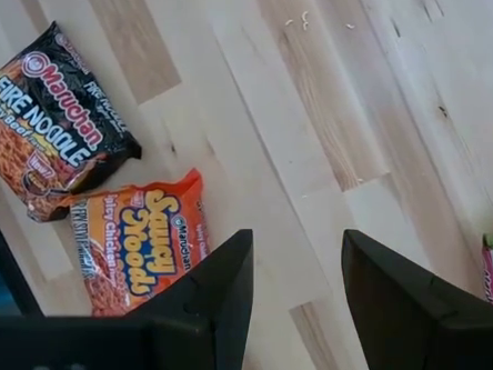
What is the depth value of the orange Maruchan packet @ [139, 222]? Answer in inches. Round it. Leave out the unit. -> 12
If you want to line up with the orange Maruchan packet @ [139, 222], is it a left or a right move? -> left
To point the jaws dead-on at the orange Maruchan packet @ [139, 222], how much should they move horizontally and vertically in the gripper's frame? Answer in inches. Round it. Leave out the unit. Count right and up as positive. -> (-5, -3)
